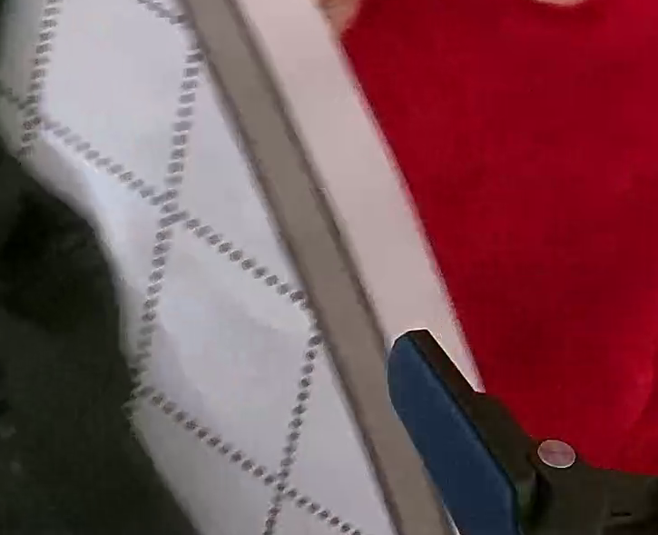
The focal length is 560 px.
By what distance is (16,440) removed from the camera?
155 mm

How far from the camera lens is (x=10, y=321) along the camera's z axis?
0.508 ft

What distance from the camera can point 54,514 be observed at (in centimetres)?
16.1

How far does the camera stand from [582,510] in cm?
6.9

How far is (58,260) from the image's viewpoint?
0.16 m

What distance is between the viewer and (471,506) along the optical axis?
0.273ft

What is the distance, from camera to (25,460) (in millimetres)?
157

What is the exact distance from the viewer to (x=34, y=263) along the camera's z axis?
0.514 ft

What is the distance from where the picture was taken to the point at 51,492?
0.16 meters
